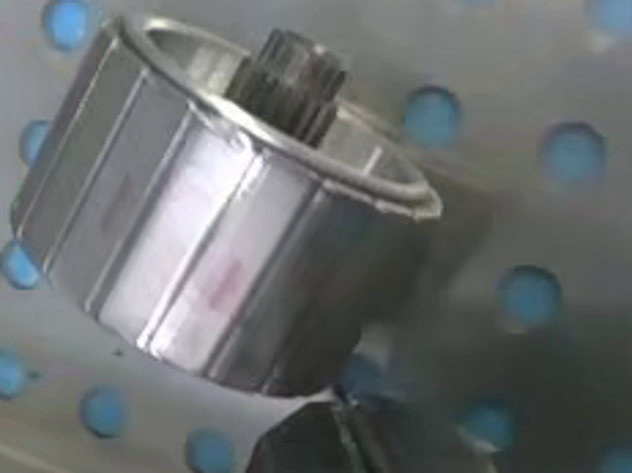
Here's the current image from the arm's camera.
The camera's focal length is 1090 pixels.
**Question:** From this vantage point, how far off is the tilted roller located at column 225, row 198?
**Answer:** ~0.085 meters

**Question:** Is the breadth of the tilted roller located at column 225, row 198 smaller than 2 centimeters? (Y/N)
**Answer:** N

